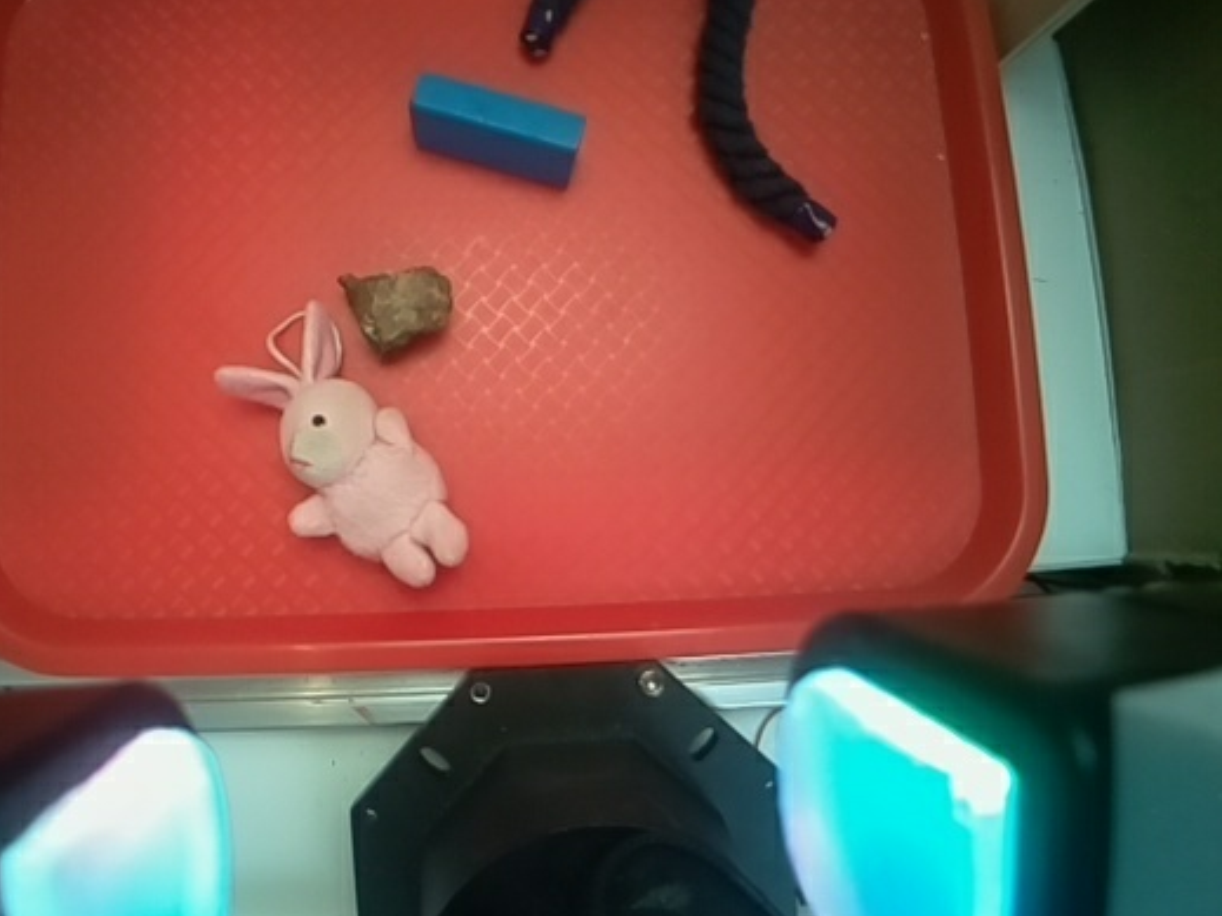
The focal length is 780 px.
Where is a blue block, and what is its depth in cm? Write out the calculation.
Position in the image: (497, 128)
Edge pixels: (412, 106), (577, 154)
Apparent span = √((577 − 412)² + (154 − 106)²) = 172 px
Physical span ≈ 5.9 cm
Distance from the camera = focal length × physical span / apparent span = 780 × 5.9 / 172 = 26.8 cm
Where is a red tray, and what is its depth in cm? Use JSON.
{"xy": [926, 446], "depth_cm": 28.6}
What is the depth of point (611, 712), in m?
0.262
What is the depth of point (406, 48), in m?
0.291
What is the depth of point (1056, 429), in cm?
29.4
